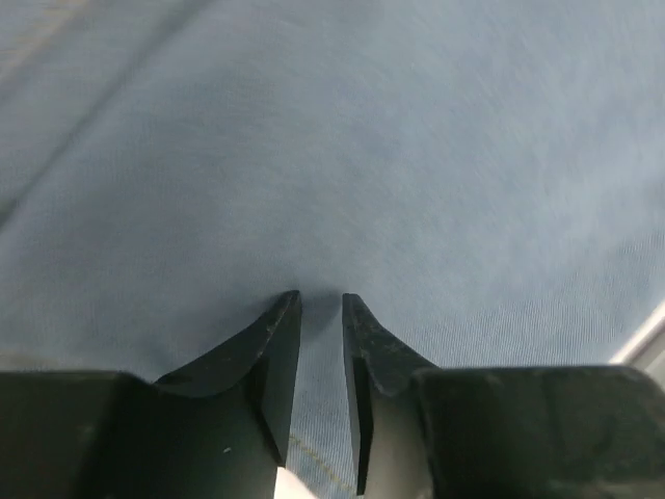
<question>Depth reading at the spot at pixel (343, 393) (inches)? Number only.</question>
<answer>6.8</answer>
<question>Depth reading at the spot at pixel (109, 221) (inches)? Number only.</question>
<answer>4.6</answer>
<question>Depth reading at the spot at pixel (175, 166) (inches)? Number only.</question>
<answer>4.6</answer>
